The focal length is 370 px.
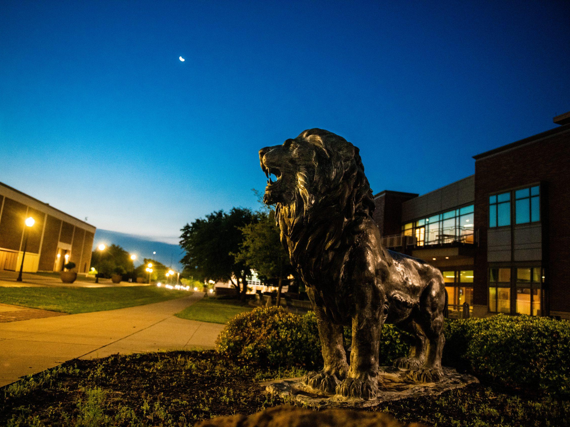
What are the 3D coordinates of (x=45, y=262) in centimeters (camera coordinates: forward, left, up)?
(4199, 2769, -562)

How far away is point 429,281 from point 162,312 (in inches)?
532

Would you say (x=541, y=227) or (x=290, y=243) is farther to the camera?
(x=541, y=227)

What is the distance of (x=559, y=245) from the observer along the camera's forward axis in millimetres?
20904

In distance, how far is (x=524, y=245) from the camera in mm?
22407

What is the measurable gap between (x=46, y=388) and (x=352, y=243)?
3.06 meters

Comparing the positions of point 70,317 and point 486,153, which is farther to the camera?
point 486,153

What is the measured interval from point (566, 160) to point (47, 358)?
25061mm

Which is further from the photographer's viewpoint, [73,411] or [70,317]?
[70,317]

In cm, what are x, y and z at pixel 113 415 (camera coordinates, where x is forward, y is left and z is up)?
(274, 129, -152)

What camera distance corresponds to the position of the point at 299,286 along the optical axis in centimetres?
2291

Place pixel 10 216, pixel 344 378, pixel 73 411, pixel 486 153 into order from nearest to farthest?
pixel 73 411 < pixel 344 378 < pixel 486 153 < pixel 10 216

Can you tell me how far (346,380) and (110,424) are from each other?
6.22 ft

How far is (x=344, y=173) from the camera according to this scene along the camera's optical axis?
9.92 ft

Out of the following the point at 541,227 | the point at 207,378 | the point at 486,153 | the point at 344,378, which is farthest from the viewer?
the point at 486,153

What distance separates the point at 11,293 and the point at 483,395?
15791 millimetres

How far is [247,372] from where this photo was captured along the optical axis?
4.77m

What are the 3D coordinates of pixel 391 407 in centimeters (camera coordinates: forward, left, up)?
(331, -94, -172)

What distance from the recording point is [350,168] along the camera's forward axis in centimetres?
305

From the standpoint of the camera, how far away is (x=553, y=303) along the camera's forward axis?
2058 centimetres

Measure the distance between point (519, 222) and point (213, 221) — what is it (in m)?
24.4

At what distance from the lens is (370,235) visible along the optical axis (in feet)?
11.2

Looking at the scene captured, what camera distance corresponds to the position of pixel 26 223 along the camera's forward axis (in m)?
21.3
